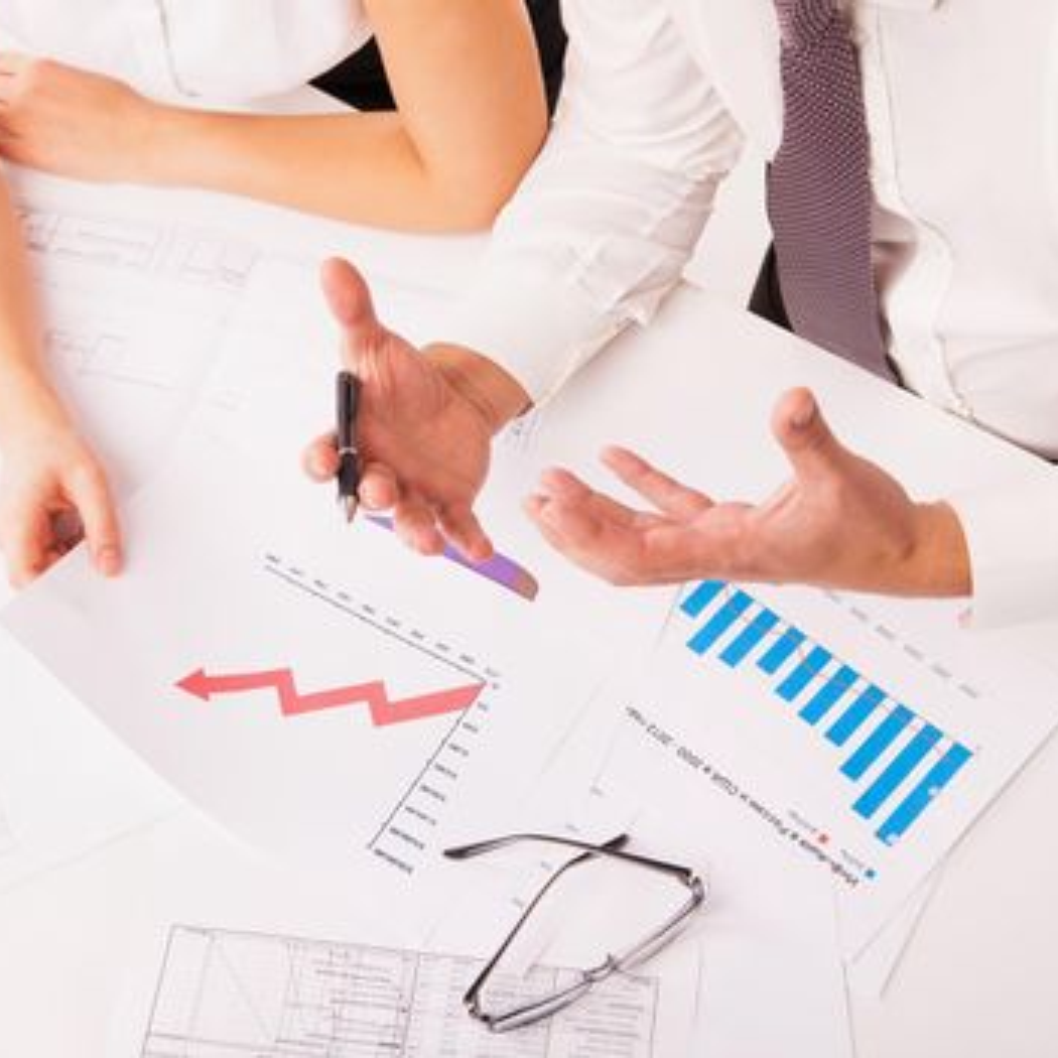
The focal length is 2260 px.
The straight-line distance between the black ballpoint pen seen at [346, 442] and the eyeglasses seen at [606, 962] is 288 millimeters.
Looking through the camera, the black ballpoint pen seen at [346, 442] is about 1132 millimeters away.
